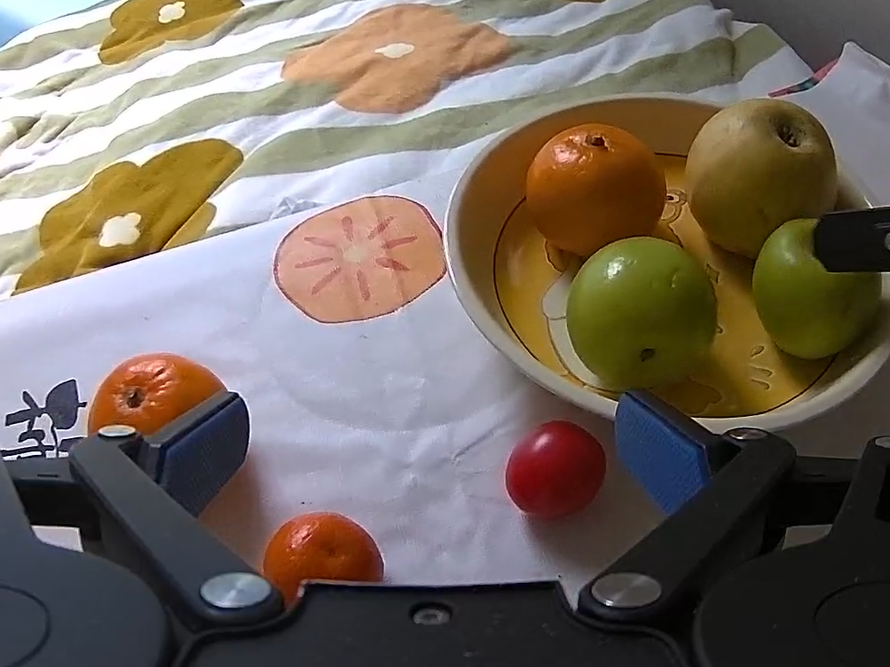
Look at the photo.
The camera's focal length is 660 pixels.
### To pick up the red plum at (555,470), how wide is it across? I need it in m.
0.035 m

### What's the depth of the red plum at (555,470) in this frame? I need it in m.
0.203 m

